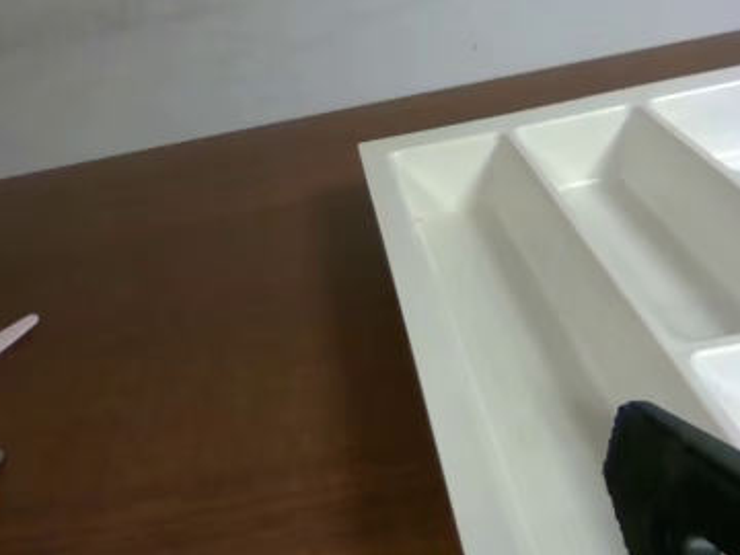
Q1. Looking at the gripper, is the white plastic five-compartment cutlery tray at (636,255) off to its left or its right?
A1. right

Q2. Teleop check — nudging the hand 10 cm forward, would it still be short of the white plastic five-compartment cutlery tray? Reply YES or NO.
A2. YES

